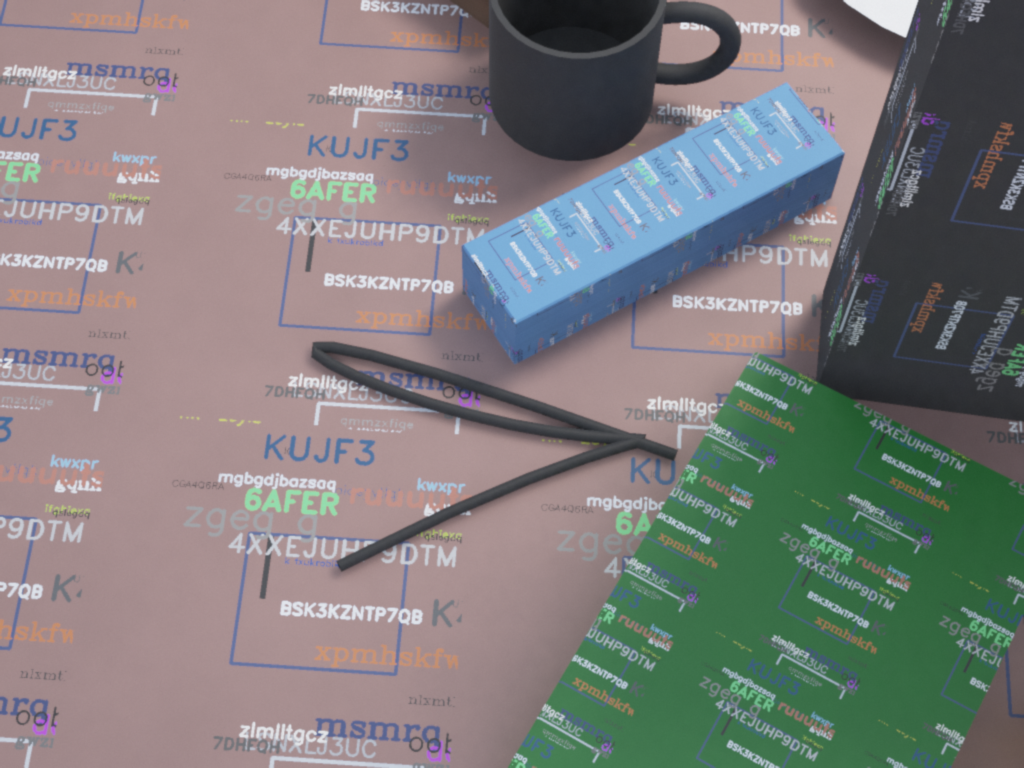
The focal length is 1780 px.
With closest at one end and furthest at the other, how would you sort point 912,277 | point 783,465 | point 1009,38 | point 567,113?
point 1009,38, point 912,277, point 783,465, point 567,113

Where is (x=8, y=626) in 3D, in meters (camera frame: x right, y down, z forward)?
(-0.206, 0.099, 0.729)

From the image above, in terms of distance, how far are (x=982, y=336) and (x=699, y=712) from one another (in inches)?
7.49

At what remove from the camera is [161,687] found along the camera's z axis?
0.72 metres

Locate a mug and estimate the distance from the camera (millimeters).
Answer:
(593,85), 787 millimeters

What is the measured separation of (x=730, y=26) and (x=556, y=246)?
132 millimetres

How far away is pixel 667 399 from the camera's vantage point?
2.559 ft

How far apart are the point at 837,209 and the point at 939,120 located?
0.748 ft

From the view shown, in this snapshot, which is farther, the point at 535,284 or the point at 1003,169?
the point at 535,284

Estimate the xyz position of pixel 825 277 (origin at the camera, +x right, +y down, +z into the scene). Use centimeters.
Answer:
(14.3, -4.8, 80.9)

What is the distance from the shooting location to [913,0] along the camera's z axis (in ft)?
2.85

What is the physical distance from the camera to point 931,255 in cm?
67.1

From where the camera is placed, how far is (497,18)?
779 mm

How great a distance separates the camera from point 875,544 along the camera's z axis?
716mm

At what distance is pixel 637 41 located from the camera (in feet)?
2.54

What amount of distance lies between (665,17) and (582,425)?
0.615ft

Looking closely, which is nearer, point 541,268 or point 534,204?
point 541,268

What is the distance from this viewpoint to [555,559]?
74.5 cm
